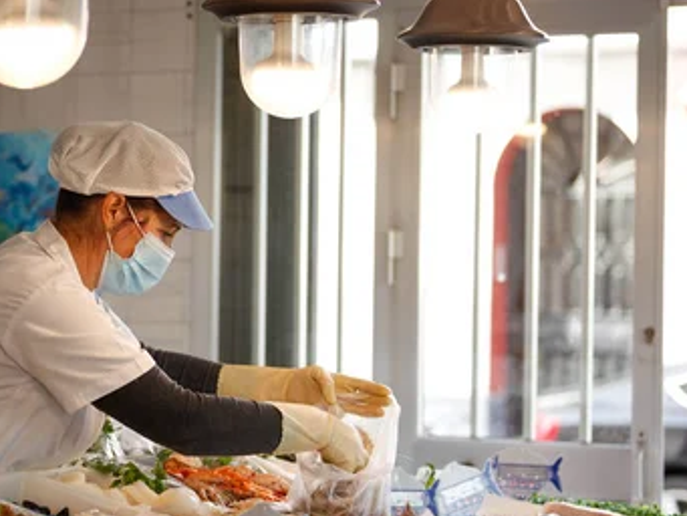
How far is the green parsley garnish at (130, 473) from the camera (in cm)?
366.9
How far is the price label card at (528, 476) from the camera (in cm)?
428.9
